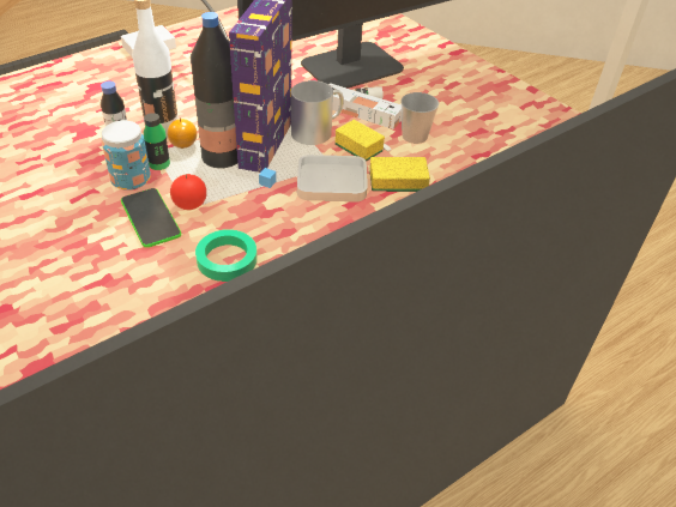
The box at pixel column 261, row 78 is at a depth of 4.1 ft.
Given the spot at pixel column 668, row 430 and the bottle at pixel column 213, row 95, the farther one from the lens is the spot at pixel column 668, row 430.
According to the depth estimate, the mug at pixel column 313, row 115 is 4.7 ft from the camera.
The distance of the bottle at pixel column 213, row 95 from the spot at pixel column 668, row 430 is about 5.3 ft.
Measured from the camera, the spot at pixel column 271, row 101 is 4.4 ft away.
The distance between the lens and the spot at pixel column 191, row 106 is 5.2 ft.
